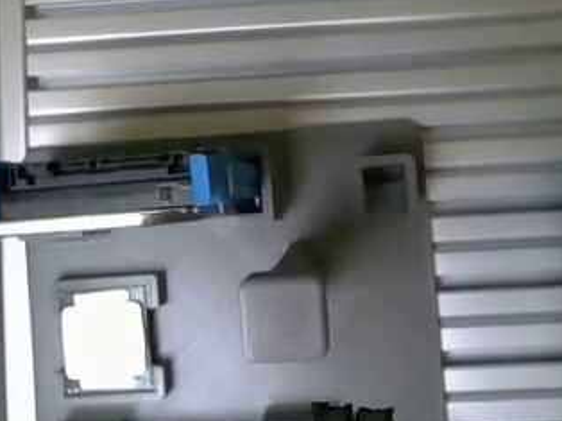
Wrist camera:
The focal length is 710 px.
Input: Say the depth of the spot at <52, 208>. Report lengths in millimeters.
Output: 232 mm
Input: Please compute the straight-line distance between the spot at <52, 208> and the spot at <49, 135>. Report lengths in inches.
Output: 6.8 in
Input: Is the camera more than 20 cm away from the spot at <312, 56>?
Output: Yes
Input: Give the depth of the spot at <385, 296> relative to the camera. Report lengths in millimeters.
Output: 374 mm
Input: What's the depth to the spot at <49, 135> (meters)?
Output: 0.390 m
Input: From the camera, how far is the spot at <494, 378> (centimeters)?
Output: 37.4 cm
